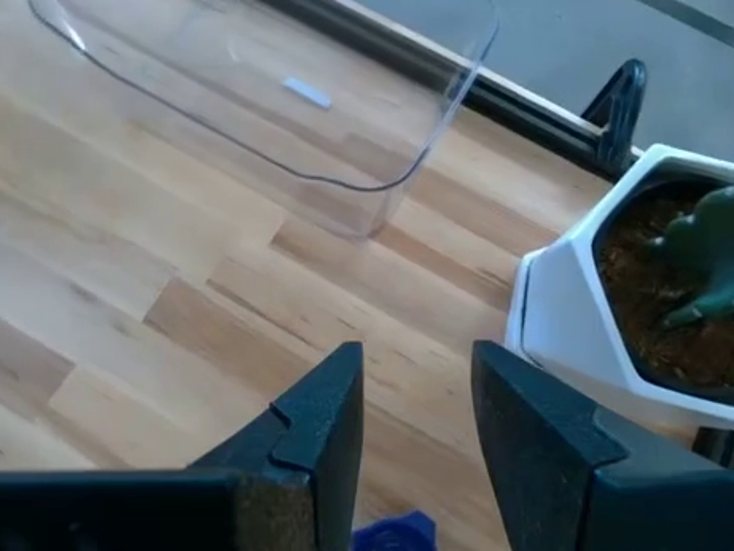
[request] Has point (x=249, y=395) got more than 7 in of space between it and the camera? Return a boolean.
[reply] true
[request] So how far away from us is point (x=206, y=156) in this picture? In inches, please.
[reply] Roughly 15.5 in.
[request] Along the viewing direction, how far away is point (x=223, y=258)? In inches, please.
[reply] Somewhere near 14.7 in.
